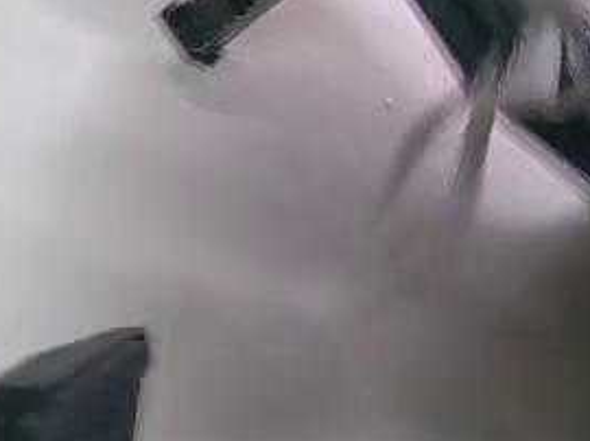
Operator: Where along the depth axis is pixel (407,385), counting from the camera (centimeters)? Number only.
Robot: 14.9
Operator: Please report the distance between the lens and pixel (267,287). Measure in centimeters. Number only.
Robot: 15.2
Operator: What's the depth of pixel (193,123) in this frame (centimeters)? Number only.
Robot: 17.0
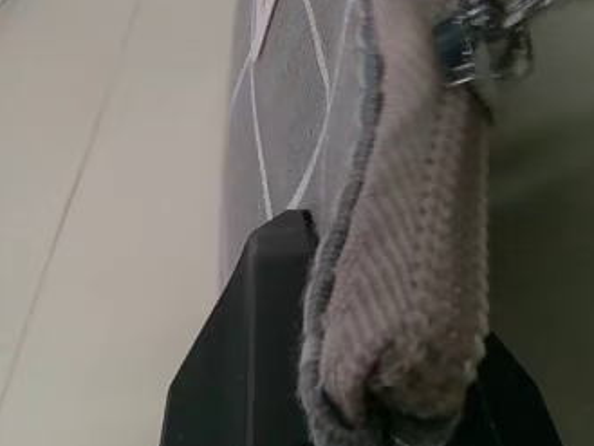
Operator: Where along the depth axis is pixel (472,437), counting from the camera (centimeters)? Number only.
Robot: 6.4
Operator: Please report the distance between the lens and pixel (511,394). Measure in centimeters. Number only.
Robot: 6.9
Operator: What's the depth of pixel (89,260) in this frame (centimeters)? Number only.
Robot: 26.2
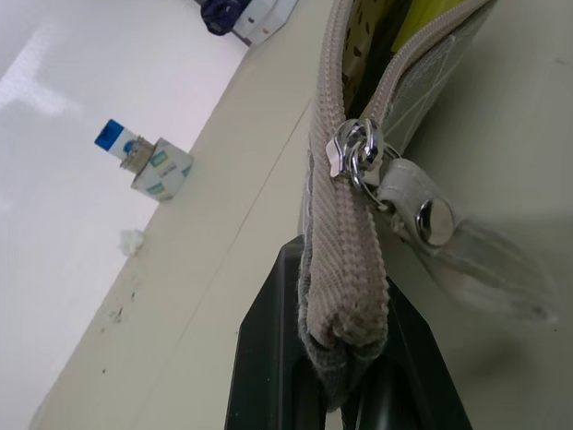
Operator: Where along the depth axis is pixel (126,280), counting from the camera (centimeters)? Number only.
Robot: 53.8
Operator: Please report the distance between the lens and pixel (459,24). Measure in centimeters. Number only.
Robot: 10.8
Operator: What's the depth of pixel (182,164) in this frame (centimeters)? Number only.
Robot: 54.2
